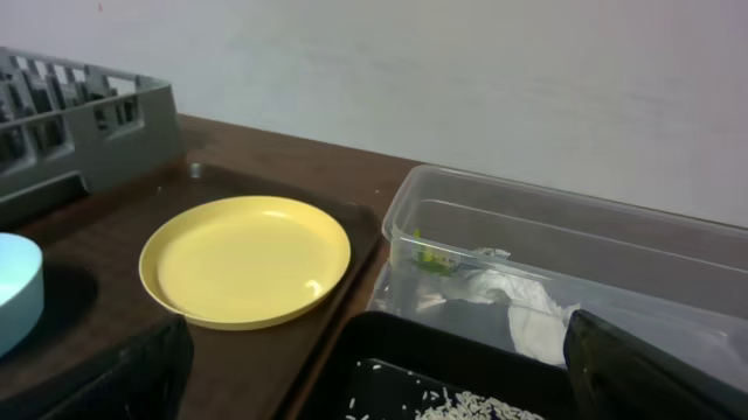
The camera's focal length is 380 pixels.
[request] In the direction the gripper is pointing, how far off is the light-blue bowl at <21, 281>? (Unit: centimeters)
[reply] The light-blue bowl at <21, 281> is 14.7 centimeters ahead.
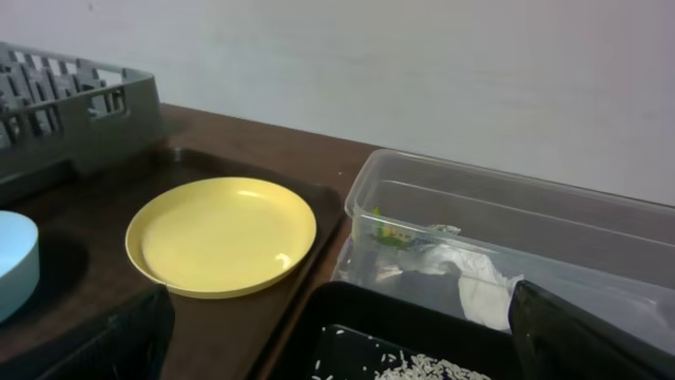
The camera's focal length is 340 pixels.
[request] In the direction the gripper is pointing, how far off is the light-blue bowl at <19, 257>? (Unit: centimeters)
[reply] The light-blue bowl at <19, 257> is 14.5 centimeters ahead.
